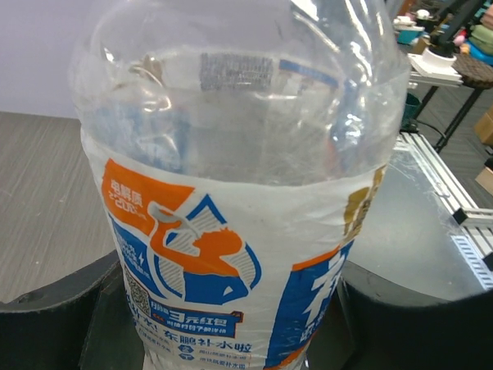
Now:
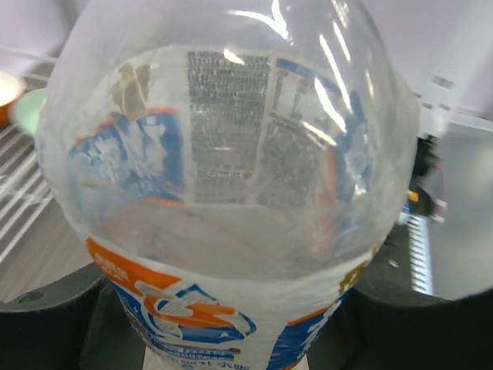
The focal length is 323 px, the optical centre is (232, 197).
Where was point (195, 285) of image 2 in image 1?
moved
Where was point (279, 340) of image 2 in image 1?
on the gripper
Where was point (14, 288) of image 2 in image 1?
out of view
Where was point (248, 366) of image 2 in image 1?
moved
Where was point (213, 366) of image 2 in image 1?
moved
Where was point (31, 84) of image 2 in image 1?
out of view
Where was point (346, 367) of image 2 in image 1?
on the gripper
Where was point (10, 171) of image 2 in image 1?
out of view
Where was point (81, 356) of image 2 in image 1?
on the gripper
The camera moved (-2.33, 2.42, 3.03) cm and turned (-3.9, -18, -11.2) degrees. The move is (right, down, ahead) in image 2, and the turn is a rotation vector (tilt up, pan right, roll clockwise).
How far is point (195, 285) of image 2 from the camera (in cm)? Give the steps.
Match in image 1: it moved, so can't triangulate
Depth by eye ≈ 4.4 cm
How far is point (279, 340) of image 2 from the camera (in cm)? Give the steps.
Match in image 1: it moves with the camera, so can't triangulate
Depth by eye ≈ 5.6 cm
